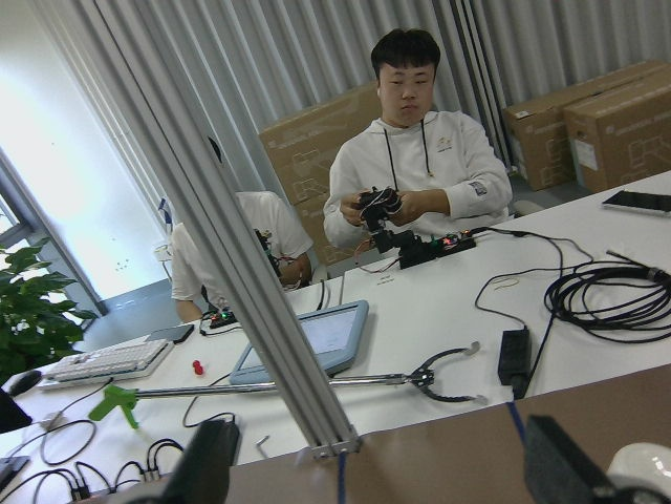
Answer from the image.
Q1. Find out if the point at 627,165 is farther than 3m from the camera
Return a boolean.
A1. false

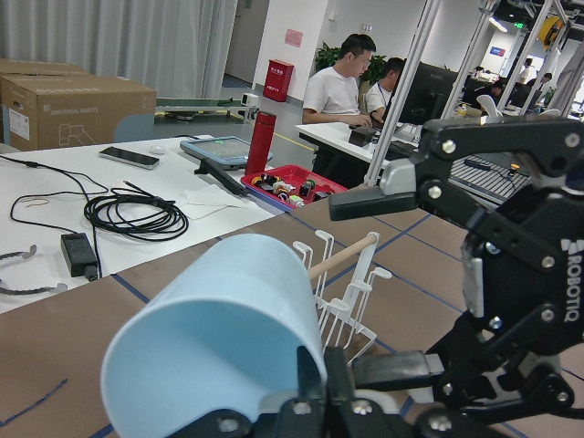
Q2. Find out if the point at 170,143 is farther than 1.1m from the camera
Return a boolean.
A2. true

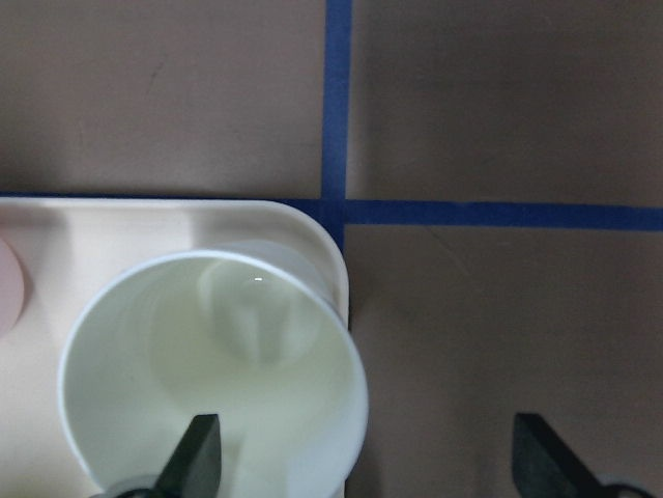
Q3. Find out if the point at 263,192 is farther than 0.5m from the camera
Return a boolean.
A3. false

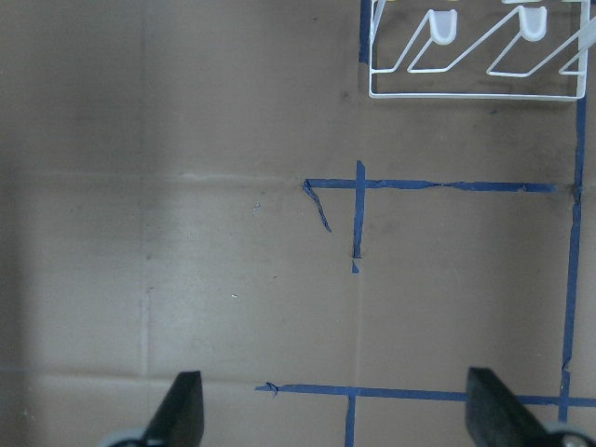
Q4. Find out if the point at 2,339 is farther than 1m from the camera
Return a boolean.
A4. false

